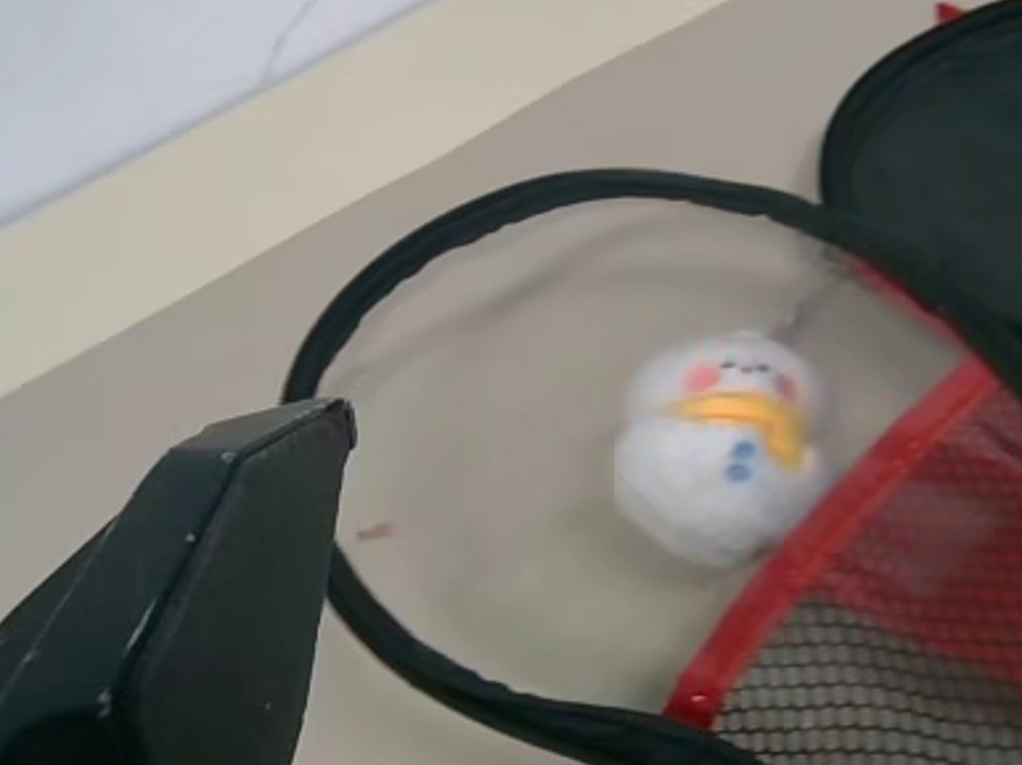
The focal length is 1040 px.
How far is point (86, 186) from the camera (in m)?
0.616
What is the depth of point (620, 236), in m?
0.373
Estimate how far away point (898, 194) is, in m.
0.320
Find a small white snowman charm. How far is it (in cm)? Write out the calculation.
Location: (718, 446)
Edge pixels: (612, 465), (816, 437)
Apparent span = sqrt((816 - 612)**2 + (465 - 437)**2) = 206 px
Physical span ~ 5.3 cm
Depth = focal length * physical span / apparent span = 1040 * 5.3 / 206 = 26.8 cm
